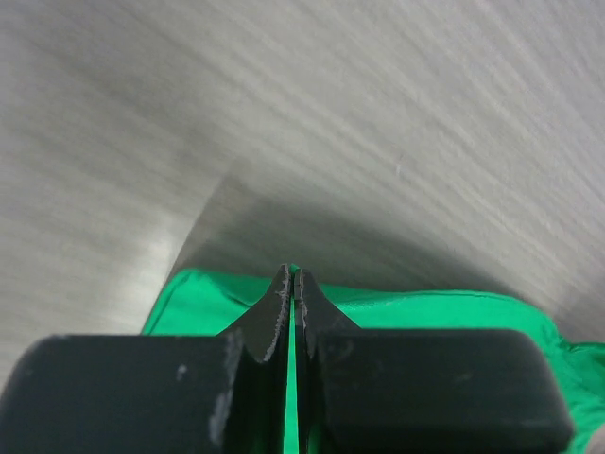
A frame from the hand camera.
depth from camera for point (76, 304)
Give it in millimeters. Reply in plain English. In this image, the depth of point (76, 304) is roughly 206 mm.
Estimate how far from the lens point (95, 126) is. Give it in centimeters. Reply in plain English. The estimated depth of point (95, 126) from the camera is 18.1 cm.
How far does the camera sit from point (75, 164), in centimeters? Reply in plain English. Point (75, 164) sits 18.4 cm from the camera.
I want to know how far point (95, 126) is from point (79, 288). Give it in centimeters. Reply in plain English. As the crow flies, point (95, 126) to point (79, 288) is 8.9 cm.
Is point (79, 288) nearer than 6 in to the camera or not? no
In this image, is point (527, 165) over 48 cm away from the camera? no
